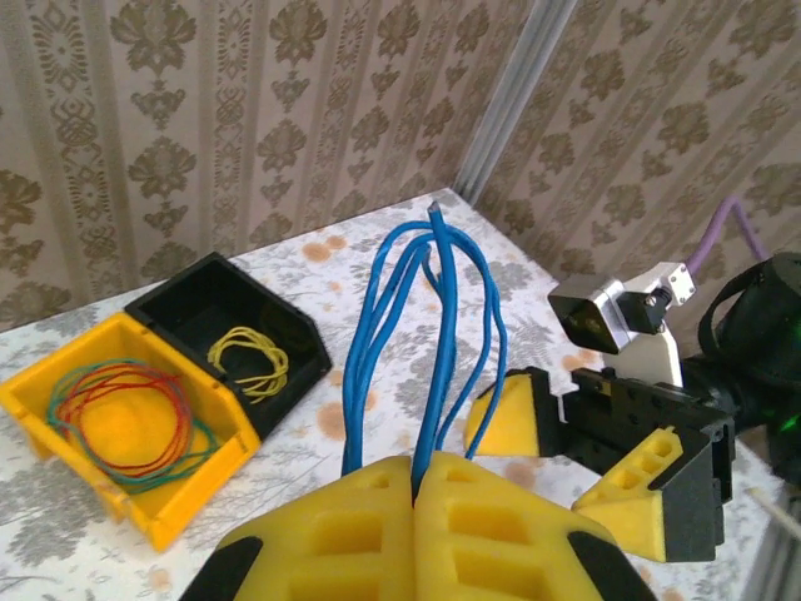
### how long is the adjoining black bin at (x=213, y=297)
(Unit: cm) A rough figure will do. Answer in JSON.
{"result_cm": 18}

### distance from camera to the yellow bin at (x=129, y=428) in cm? A rough figure will do. Answer in JSON.
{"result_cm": 46}

